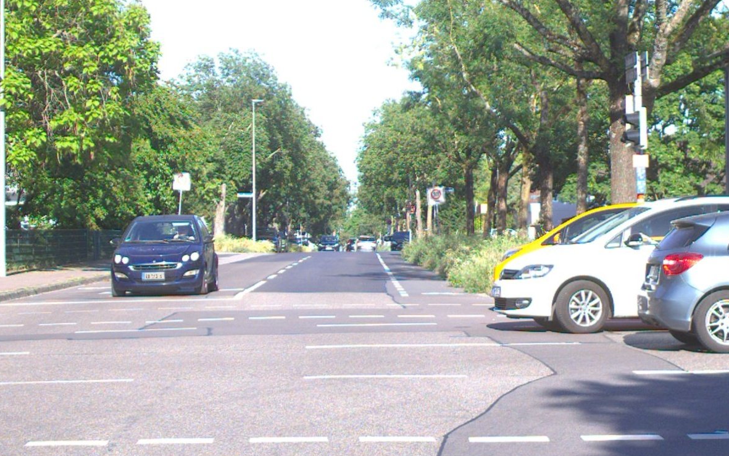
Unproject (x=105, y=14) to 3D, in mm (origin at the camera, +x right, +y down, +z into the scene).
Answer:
(-6541, -5358, 53620)

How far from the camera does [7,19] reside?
51.7 meters

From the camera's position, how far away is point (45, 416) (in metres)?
15.2

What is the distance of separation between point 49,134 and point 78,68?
232cm

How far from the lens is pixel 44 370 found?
19949 millimetres

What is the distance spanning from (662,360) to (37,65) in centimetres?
3464

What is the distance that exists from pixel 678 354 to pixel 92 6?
3468cm

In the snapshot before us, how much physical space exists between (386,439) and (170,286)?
2402 centimetres

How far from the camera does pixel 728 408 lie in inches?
607

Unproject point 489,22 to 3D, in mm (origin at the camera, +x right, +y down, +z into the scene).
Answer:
(3811, -6199, 64265)

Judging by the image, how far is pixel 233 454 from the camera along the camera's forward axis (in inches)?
502

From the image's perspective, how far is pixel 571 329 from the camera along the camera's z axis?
82.6ft

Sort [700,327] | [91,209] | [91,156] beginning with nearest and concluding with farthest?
[700,327] < [91,156] < [91,209]

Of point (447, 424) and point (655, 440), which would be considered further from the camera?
point (447, 424)

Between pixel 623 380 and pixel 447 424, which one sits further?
pixel 623 380

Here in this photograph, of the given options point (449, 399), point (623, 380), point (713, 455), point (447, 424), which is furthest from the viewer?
point (623, 380)

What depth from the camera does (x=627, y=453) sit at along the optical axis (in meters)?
12.7

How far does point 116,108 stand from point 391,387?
36.2 m

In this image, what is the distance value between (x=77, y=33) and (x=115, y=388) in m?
36.7

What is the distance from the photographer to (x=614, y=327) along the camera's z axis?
24268mm

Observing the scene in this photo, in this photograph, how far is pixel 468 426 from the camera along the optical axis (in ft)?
47.1

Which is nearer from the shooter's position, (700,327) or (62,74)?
(700,327)

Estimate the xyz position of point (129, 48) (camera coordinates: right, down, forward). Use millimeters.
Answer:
(-5894, -4454, 53072)
